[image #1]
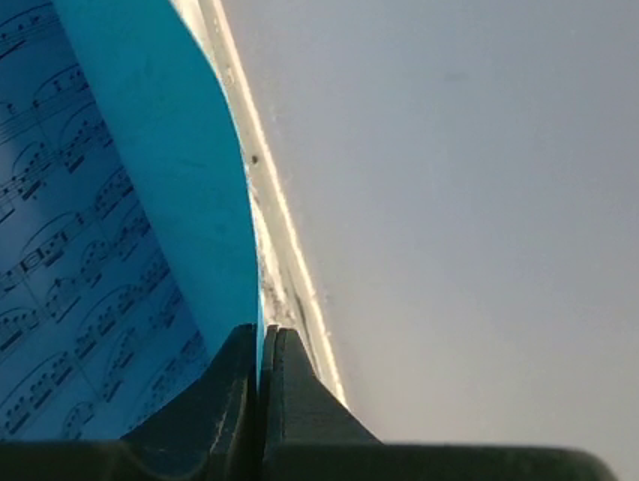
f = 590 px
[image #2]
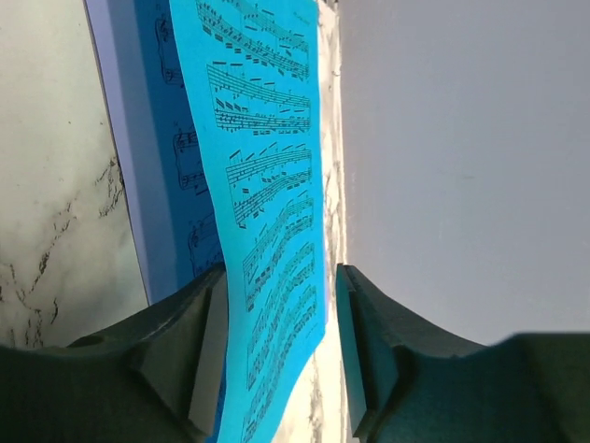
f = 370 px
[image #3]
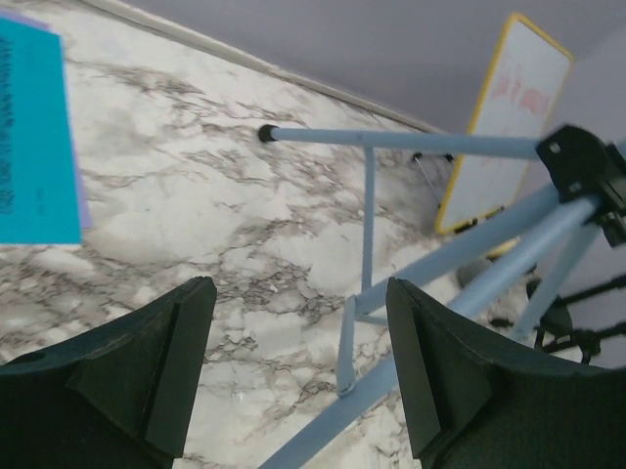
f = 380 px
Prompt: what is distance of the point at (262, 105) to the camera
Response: 18.6 in

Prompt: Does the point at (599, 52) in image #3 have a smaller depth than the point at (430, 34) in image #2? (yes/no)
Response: no

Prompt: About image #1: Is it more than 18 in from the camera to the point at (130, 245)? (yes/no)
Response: no

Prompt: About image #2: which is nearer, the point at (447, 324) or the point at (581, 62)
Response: the point at (581, 62)

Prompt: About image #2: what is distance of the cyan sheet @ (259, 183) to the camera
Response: 8.4 in

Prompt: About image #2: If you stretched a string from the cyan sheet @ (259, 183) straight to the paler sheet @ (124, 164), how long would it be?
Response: 3.5 in

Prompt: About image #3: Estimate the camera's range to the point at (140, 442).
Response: 3.5 in

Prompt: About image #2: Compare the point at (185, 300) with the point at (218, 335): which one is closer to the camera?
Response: the point at (185, 300)

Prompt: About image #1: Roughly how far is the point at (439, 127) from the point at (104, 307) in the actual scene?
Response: 8.6 in

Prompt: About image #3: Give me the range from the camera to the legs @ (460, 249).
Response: 8.9 in

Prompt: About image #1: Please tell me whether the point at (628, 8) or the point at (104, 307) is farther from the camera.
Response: the point at (628, 8)

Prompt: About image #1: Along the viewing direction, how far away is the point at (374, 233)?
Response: 15.9 in

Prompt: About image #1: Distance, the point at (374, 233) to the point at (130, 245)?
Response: 7.3 in

